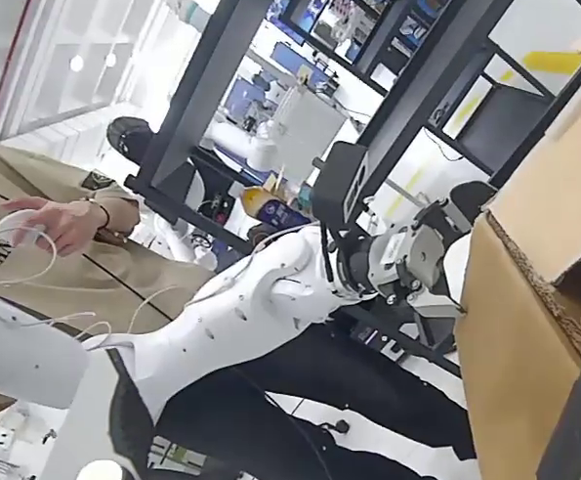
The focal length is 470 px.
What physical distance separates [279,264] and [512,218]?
284 millimetres

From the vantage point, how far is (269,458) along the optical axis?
887 millimetres

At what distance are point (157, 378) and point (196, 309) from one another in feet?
0.350

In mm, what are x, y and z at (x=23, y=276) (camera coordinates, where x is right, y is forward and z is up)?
(-456, 893, -73)

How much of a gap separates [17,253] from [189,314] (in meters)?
0.466

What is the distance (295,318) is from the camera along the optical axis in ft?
1.861

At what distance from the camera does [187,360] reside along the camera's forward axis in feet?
2.001

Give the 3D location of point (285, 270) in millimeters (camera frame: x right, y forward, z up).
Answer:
(-8, 542, -42)

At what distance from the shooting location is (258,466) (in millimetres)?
892

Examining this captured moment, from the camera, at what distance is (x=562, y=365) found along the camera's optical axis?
0.669 ft

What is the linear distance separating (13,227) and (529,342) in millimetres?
894

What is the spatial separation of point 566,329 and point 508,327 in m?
0.048

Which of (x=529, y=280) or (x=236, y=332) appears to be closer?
(x=529, y=280)

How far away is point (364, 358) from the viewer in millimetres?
914

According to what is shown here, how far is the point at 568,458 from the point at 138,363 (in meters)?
0.616

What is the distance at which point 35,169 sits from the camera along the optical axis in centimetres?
102.1

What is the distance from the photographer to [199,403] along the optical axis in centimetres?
85.9

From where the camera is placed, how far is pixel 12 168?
1.011 metres

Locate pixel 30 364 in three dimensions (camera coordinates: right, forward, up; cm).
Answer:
(-29.0, 56.8, -14.5)
